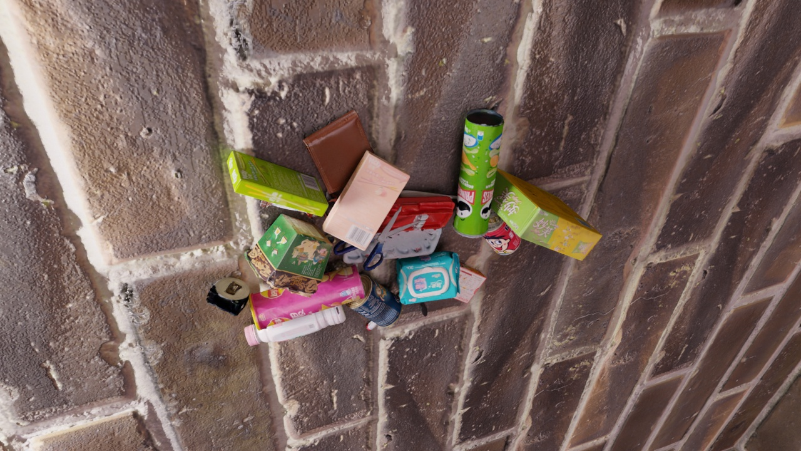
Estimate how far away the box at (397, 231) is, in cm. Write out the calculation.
Edges: (363, 267), (454, 198)
Actual size ~ 21.8 cm
Apparent size = sqrt((454 - 363)**2 + (267 - 198)**2) = 114 px
Focal length ~ 570 px
Depth = focal length * actual size / apparent size = 570 * 21.8 / 114 = 109.0 cm
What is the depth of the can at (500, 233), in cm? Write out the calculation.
Edges: (489, 218), (518, 248)
Actual size ~ 8.9 cm
Apparent size = sqrt((518 - 489)**2 + (248 - 218)**2) = 42 px
Depth = focal length * actual size / apparent size = 570 * 8.9 / 42 = 120.8 cm
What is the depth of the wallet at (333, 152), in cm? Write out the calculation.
Edges: (310, 134), (339, 193)
Actual size ~ 11.1 cm
Apparent size = sqrt((339 - 310)**2 + (193 - 134)**2) = 66 px
Depth = focal length * actual size / apparent size = 570 * 11.1 / 66 = 95.9 cm
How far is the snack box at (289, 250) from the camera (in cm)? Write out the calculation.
Edges: (247, 252), (322, 278)
Actual size ~ 14.0 cm
Apparent size = sqrt((322 - 247)**2 + (278 - 252)**2) = 79 px
Depth = focal length * actual size / apparent size = 570 * 14.0 / 79 = 101.0 cm
